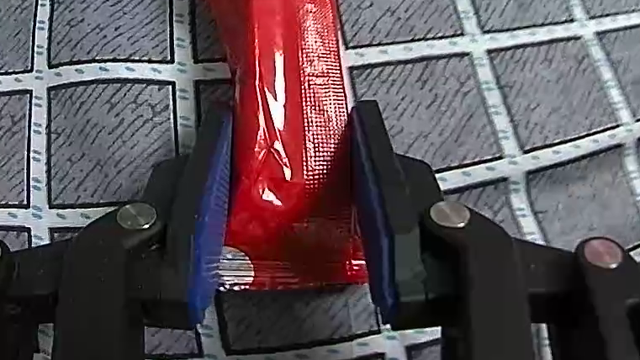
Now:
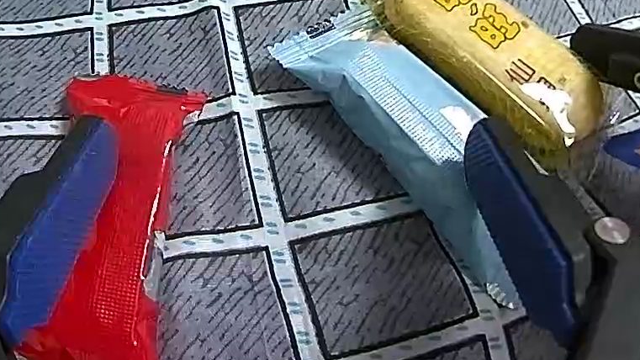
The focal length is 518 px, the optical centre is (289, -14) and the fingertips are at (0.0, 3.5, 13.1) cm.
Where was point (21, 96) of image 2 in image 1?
[92, 35]
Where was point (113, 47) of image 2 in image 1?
out of view
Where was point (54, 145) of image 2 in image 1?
[132, 92]
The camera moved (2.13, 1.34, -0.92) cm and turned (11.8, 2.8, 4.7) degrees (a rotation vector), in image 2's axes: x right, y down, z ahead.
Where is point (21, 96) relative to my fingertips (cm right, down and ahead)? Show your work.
Match in image 1: (92, 35)
Lens distortion: too large to triangulate
Depth by eye ≈ 14.0 cm
Right of the camera ≈ -8.2 cm
Down from the camera ≈ 3.3 cm
From the fingertips = (right, down, depth) - fingertips = (-8.2, 3.3, 14.0) - (0.0, 3.5, 13.1) = (-8.2, -0.2, 0.9) cm
Between the fingers? no
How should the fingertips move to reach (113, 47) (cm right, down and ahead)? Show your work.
Match in image 1: out of view, so can't triangulate
Depth by eye ≈ 15.5 cm
Right of the camera ≈ -5.5 cm
Down from the camera ≈ 1.9 cm
From the fingertips = (right, down, depth) - fingertips = (-5.5, 1.9, 15.5) - (0.0, 3.5, 13.1) = (-5.5, -1.6, 2.4) cm
Between the fingers? no
